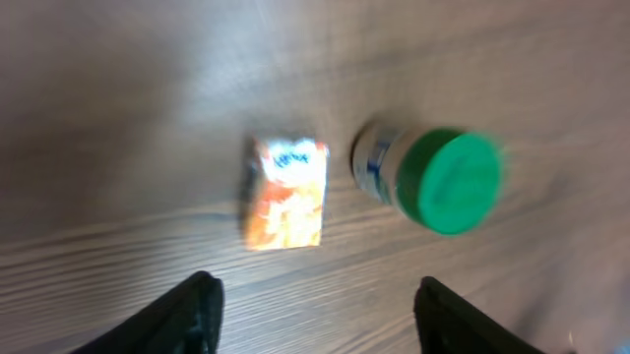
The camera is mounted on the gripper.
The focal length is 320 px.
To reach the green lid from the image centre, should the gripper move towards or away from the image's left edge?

Away from.

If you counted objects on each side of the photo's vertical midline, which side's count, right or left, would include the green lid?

Right.

